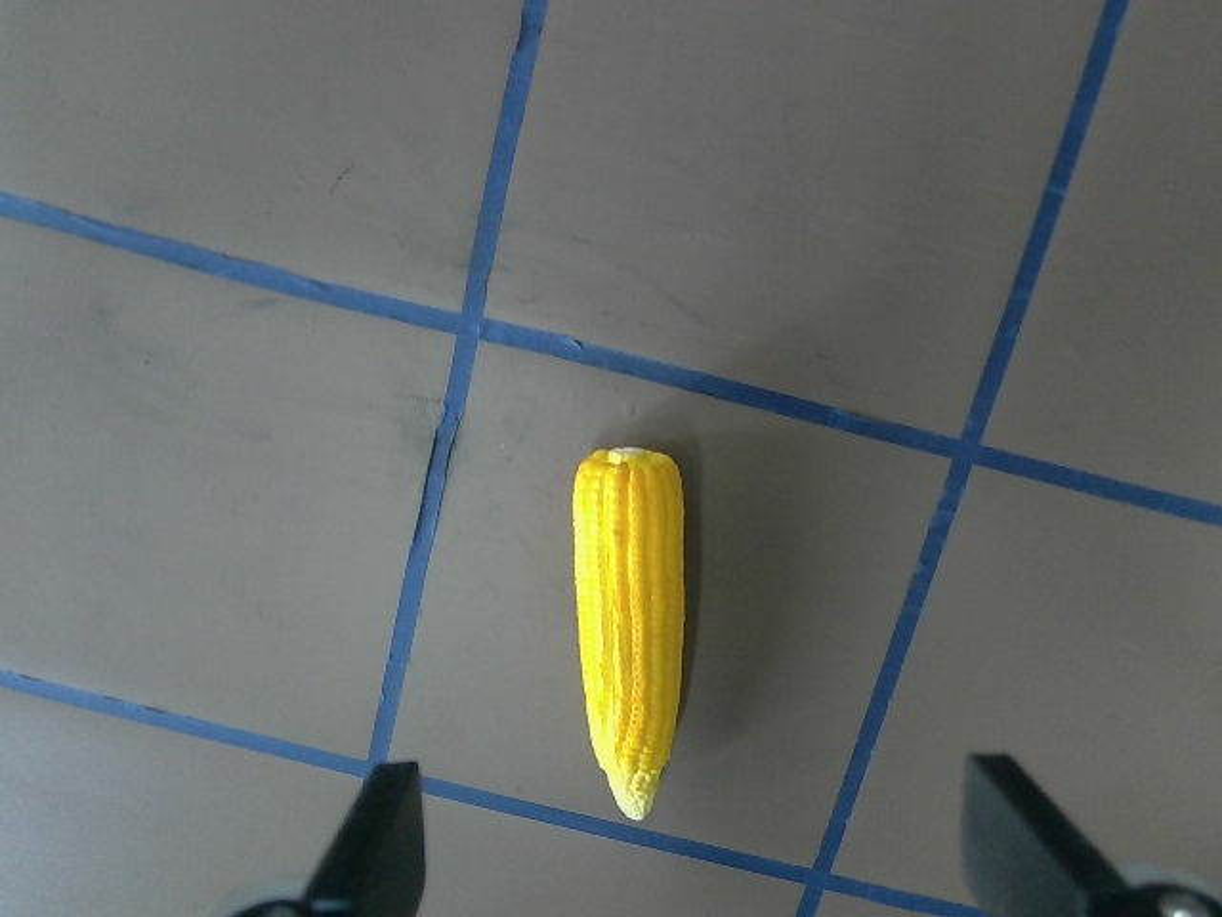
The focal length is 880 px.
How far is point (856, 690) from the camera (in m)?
0.445
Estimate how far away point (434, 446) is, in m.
0.426
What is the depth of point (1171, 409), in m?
0.410
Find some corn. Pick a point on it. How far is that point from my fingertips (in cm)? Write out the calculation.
Where the fingertips would meet: at (684, 778), depth ≈ 16.0 cm
Corn: at (625, 488), depth ≈ 38.0 cm
Ahead = object depth - fingertip depth = 38.0 - 16.0 = 22.0 cm
Right of the fingertips ≈ -0.9 cm
Down from the fingertips ≈ -4.5 cm
Straight-line distance = √(ahead² + right² + down²) = √(22.0² + (-0.9)² + (-4.5)²) = 22.5 cm
